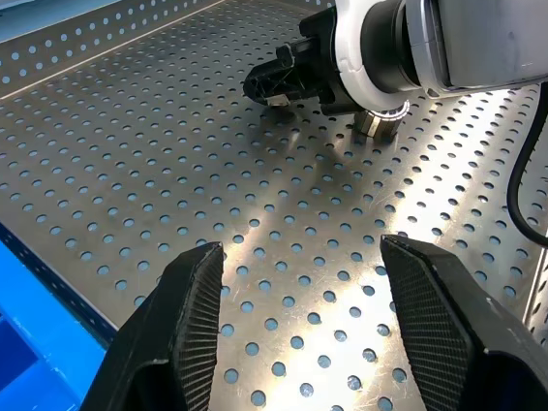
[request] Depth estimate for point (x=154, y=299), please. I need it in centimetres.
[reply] 7.6
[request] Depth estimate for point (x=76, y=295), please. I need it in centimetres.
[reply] 19.9
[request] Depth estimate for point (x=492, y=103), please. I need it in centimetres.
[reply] 34.1
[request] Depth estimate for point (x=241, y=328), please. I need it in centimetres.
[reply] 19.2
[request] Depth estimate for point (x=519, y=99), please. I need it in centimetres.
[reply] 34.8
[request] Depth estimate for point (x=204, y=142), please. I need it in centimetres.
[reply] 29.1
